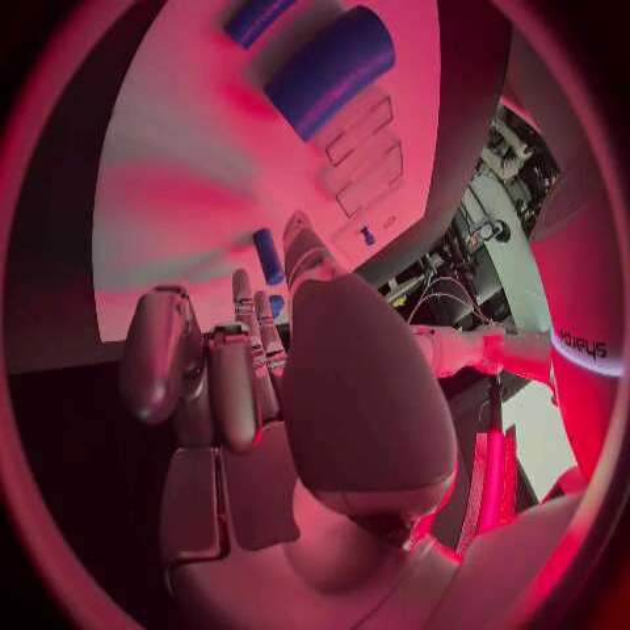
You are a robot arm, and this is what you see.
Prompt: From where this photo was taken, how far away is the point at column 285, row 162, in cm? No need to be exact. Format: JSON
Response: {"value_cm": 11}

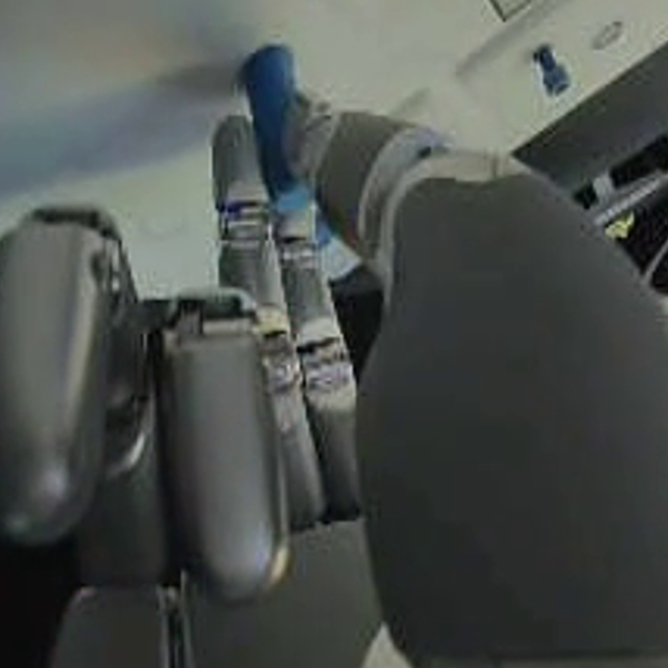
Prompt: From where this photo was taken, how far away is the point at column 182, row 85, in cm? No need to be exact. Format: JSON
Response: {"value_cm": 13}

